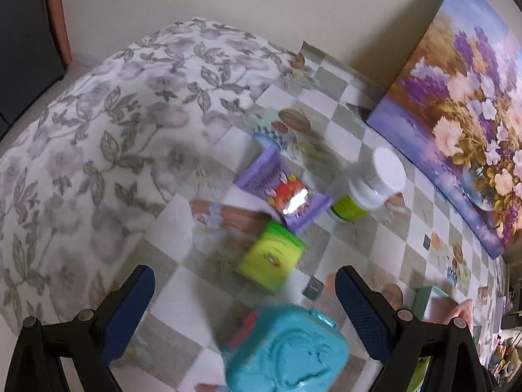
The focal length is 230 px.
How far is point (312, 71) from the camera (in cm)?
38.1
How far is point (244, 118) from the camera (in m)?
0.309
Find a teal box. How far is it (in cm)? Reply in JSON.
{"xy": [286, 356], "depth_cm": 12.7}
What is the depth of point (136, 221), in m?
0.229
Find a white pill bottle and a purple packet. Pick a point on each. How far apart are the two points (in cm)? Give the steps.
White pill bottle: pixel (366, 184), depth ≈ 20.2 cm
Purple packet: pixel (267, 178), depth ≈ 24.6 cm
Difference in the image plane ≈ 9.7 cm
Depth difference = 24.6 − 20.2 = 4.4 cm
Straight-line distance = √(difference in the image plane² + depth difference²) = √(9.7² + 4.4²) = 10.7 cm
